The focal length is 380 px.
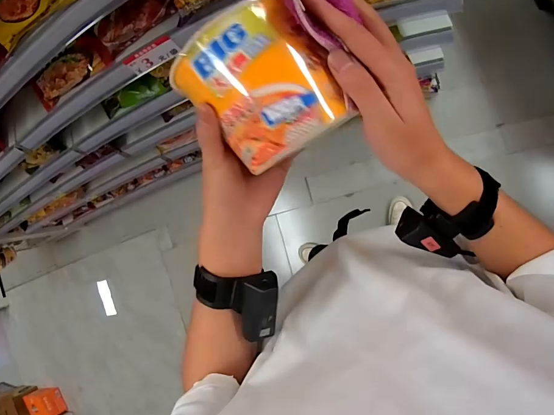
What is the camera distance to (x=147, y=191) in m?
1.414

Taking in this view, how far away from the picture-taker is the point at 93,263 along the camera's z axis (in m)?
1.871

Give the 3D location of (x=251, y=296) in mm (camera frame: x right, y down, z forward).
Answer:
(-23, 80, 331)

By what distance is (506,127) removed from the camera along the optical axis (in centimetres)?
112.5

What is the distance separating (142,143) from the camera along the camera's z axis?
0.939m

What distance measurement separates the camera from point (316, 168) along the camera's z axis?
1402 millimetres

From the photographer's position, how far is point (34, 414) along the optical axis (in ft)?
5.651

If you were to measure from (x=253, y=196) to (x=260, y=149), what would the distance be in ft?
0.244

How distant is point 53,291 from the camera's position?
189.0cm

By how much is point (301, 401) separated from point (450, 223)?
0.199 metres

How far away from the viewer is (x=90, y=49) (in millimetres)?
508

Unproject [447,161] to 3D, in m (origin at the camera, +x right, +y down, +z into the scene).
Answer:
(0.134, -0.040, 0.274)

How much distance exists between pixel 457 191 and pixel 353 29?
150mm

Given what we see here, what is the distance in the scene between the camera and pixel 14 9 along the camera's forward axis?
315mm

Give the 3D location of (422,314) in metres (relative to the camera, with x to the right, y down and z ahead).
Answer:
(0.113, 0.080, 0.264)
